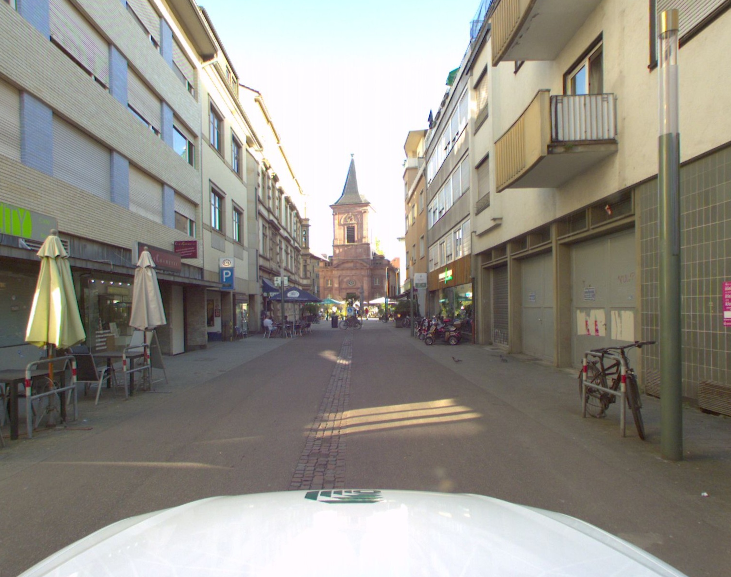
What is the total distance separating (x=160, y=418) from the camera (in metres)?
6.58

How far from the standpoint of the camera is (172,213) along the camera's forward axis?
52.8 feet

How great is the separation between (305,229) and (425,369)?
156ft

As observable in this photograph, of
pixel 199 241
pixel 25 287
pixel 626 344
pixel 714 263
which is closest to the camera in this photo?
pixel 626 344

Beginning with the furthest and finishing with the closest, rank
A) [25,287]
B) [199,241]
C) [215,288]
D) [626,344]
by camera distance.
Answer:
[215,288], [199,241], [25,287], [626,344]

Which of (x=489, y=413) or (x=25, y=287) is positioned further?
(x=25, y=287)

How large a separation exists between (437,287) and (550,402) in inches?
812

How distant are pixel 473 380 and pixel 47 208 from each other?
964cm

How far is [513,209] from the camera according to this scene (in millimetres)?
14966

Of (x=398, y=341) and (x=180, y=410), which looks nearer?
(x=180, y=410)

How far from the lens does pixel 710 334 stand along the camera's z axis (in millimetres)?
6952

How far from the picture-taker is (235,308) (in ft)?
79.0

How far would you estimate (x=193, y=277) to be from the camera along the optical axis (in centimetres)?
1594

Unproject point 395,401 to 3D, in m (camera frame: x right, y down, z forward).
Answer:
(0.49, 1.93, 7.98)

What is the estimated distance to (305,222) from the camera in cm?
5799

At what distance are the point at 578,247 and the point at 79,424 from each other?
11.1 metres

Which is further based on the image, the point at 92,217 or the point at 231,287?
the point at 231,287

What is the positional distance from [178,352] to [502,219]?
43.0ft

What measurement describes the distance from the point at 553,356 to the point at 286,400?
7.53m

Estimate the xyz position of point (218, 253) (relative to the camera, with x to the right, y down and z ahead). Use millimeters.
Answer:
(-6992, -1590, 21735)

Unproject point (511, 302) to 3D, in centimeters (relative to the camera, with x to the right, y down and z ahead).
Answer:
(475, 49, 1569)

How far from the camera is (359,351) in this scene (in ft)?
59.0

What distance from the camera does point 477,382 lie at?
394 inches
